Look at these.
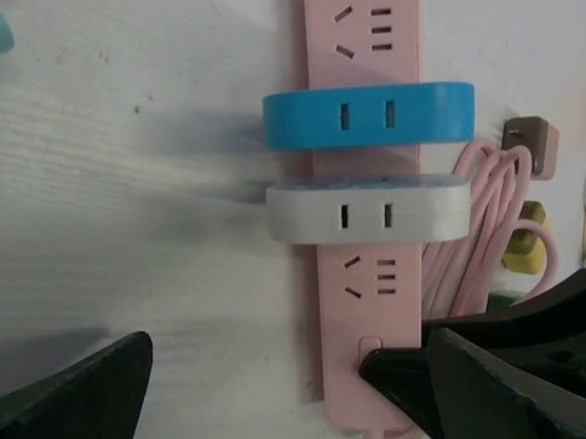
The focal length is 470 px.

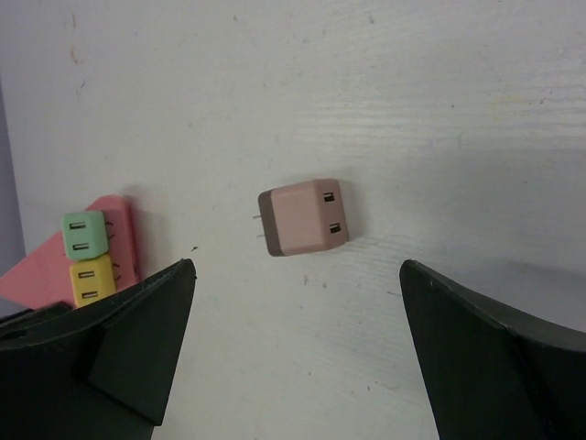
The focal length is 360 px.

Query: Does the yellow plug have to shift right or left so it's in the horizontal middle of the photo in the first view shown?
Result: left
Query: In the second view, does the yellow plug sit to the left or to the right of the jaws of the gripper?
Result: left
